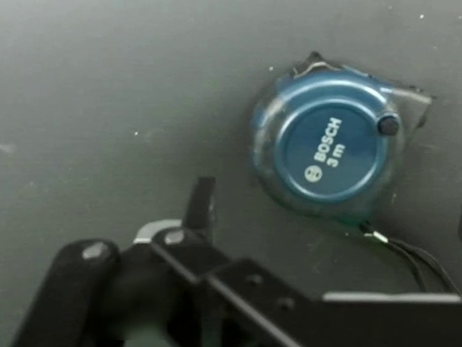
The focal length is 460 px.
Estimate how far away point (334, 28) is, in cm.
19.2
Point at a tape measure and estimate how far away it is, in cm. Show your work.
Pixel: (337, 118)
Endpoints: (305, 214), (355, 69)
Span in pixels = sqrt((355 - 305)^2 + (214 - 69)^2) = 153 px
True span: about 6.2 cm
Depth = focal length * true span / span in pixels = 460 * 6.2 / 153 = 18.6 cm
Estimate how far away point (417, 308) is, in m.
0.094
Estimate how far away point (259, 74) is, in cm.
20.0
